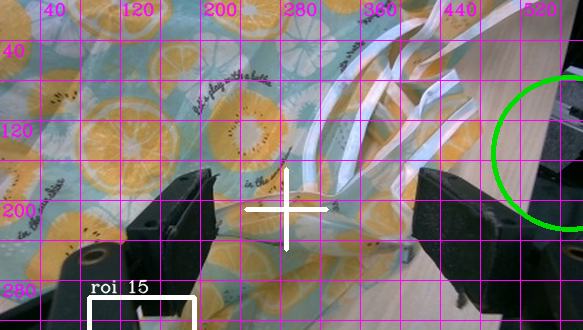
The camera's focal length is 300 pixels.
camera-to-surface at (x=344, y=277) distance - 15 cm.
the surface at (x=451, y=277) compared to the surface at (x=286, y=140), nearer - The surface at (x=451, y=277).
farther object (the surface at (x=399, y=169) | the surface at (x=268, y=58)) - The surface at (x=268, y=58).
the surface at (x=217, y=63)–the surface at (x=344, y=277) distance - 13 cm.
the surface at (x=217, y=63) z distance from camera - 17 cm.
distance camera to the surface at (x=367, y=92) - 17 cm.
